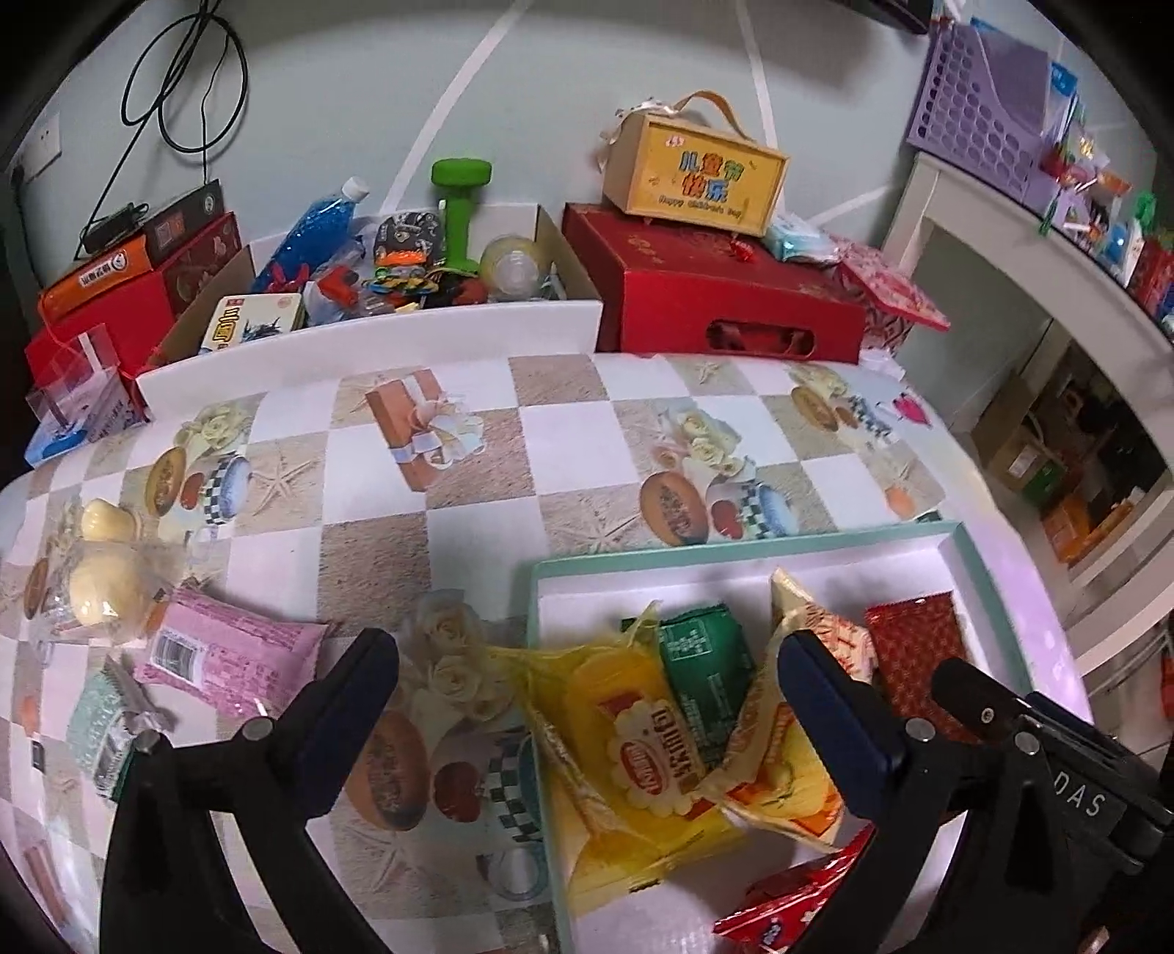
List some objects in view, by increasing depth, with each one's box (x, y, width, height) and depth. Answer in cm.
- yellow snack package: [701, 570, 174, 281], 11.4 cm
- yellow snack package: [490, 607, 253, 308], 11.8 cm
- dark green snack packet: [657, 604, 99, 166], 17.1 cm
- dark red snack packet: [864, 593, 112, 149], 17.2 cm
- white box with green rim: [528, 522, 503, 432], 23.3 cm
- red cardboard box: [562, 204, 305, 159], 37.5 cm
- green dumbbell: [431, 158, 61, 116], 39.6 cm
- yellow gift box: [603, 90, 187, 147], 40.1 cm

